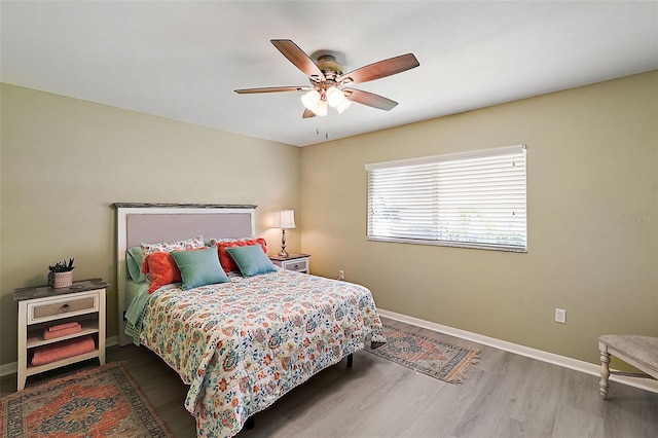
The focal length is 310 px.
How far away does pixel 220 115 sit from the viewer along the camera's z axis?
11.4ft

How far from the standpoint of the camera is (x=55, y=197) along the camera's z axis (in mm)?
2842

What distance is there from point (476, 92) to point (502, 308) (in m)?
2.13

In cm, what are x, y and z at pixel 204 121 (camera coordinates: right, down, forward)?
(-150, -117, 369)

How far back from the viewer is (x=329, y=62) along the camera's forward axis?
2.12 meters

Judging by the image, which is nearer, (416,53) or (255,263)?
(416,53)

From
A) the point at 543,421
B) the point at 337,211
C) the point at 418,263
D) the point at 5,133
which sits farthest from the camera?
the point at 337,211

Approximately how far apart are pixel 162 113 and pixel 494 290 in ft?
13.2

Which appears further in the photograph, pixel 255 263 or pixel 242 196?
pixel 242 196

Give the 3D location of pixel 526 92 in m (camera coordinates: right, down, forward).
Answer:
(1.79, -1.15, 2.77)

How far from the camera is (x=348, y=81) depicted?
2.07 meters

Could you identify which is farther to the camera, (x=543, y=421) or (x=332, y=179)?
(x=332, y=179)

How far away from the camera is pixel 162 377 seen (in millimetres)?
2561

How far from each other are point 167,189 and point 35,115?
4.10 feet

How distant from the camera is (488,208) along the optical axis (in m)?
3.21

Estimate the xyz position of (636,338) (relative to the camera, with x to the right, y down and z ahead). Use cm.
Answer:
(223, 87, 222)

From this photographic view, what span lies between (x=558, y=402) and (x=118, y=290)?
156 inches

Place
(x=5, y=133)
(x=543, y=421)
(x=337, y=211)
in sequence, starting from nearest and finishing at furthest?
(x=543, y=421) → (x=5, y=133) → (x=337, y=211)

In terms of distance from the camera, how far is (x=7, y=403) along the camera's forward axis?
2182mm

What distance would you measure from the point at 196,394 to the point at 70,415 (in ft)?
3.56

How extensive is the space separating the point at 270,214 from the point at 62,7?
3.24 meters

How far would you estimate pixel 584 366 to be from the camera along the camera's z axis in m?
2.64

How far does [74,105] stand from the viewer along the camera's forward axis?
2934 mm
